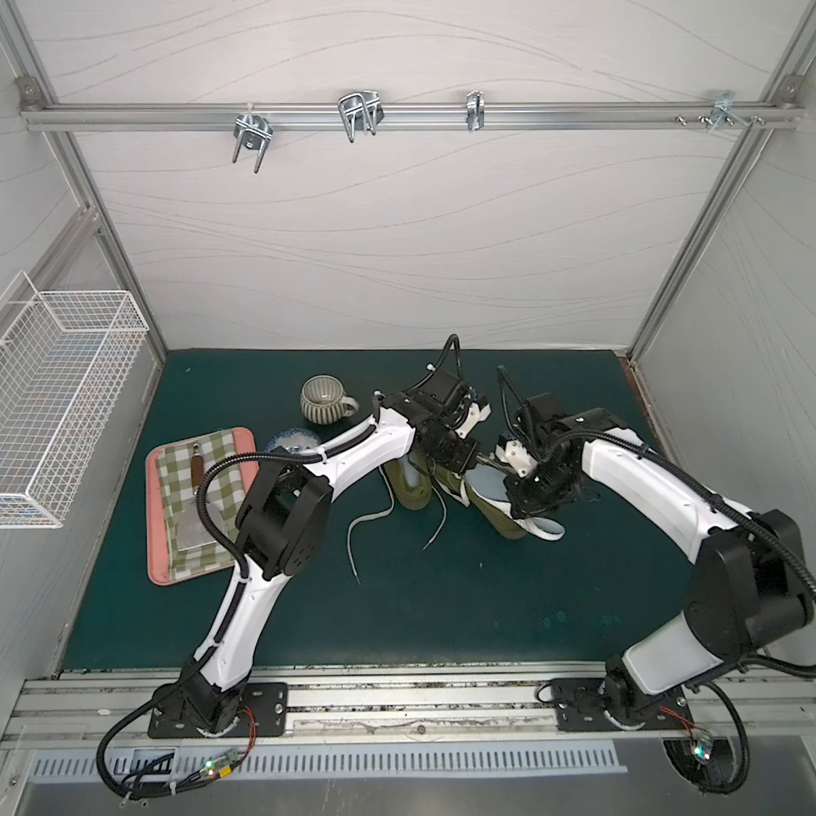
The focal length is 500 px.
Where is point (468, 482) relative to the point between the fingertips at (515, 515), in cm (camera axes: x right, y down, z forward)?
-7.3, -4.9, 4.9
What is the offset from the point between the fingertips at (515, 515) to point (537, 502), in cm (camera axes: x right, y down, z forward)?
0.9, -4.2, -9.6
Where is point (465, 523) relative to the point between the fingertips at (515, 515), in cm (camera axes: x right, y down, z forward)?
-7.3, 3.3, 7.5
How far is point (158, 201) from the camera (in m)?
0.954
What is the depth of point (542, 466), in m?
0.724
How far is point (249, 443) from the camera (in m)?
1.058
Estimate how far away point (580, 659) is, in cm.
80.3
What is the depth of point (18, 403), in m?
0.723
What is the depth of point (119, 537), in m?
0.936
